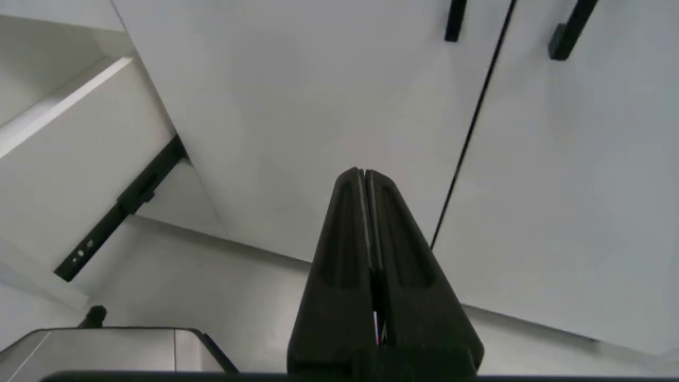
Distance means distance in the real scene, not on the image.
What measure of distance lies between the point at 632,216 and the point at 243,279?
69.0 centimetres

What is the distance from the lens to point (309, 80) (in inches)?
13.96

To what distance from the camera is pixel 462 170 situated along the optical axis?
15.31 inches

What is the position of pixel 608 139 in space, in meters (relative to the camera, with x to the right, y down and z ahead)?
(0.241, -0.043, 0.310)

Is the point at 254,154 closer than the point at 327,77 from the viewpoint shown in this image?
No

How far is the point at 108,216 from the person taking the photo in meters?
0.458

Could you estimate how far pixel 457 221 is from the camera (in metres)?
0.459

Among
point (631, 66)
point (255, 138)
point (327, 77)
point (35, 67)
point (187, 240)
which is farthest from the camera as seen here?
point (187, 240)

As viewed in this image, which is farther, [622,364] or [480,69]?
[622,364]

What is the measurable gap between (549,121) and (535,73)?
5.2 cm

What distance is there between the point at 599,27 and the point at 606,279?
14.35 inches

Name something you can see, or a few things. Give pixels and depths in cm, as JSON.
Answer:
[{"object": "cabinet doors", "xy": [317, 106], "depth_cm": 37.9}]

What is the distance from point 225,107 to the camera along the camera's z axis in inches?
16.60

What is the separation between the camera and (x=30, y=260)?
377 mm

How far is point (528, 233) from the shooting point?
437 millimetres

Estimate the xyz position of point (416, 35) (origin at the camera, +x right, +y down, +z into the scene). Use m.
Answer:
(0.065, -0.127, 0.290)

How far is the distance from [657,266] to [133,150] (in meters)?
0.681

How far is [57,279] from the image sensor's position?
0.406 m
